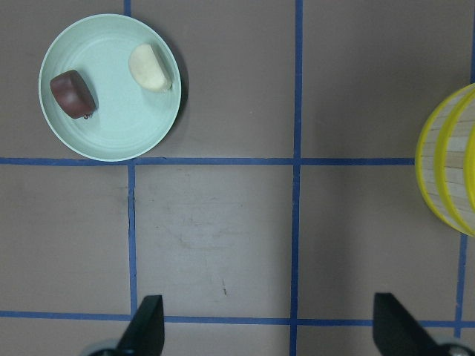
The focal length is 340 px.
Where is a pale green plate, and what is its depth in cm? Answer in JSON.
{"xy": [119, 125], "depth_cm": 49.6}
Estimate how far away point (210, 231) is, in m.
0.505
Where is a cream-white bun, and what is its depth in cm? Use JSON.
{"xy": [151, 67], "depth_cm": 44.9}
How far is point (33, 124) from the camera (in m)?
0.504
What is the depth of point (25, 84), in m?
0.500
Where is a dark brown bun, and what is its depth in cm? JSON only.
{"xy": [72, 93], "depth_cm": 45.6}
